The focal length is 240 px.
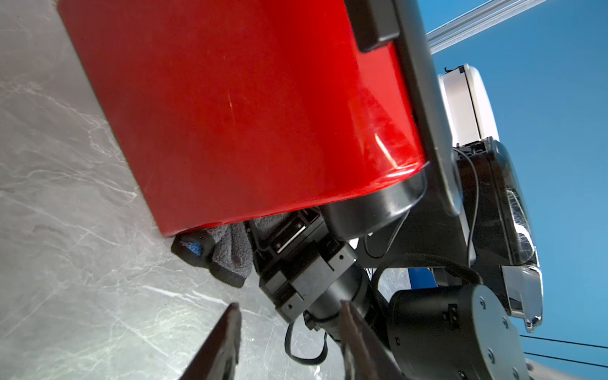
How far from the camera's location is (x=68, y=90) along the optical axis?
6.20 inches

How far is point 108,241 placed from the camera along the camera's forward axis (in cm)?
16.5

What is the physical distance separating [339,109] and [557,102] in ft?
2.572

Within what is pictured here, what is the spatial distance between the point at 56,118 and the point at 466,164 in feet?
1.149

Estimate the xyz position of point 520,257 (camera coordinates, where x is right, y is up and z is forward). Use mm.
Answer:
(209, -61, 245)

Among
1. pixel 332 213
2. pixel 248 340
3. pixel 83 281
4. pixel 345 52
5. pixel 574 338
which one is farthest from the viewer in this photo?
pixel 574 338

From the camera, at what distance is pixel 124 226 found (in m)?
0.174

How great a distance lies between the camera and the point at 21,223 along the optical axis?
0.436 feet

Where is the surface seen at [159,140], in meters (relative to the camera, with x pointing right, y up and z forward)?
(-0.096, 0.031, 0.152)

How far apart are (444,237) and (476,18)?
2.232ft

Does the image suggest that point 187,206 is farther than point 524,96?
No

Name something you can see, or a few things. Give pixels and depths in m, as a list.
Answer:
- grey cloth (226,252): 0.175 m

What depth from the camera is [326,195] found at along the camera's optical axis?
0.108 m

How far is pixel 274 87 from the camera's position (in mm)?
102

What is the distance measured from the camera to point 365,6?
0.083m

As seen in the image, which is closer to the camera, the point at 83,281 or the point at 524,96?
the point at 83,281

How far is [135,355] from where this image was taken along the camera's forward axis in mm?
169

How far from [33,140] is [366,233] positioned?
21.0 centimetres
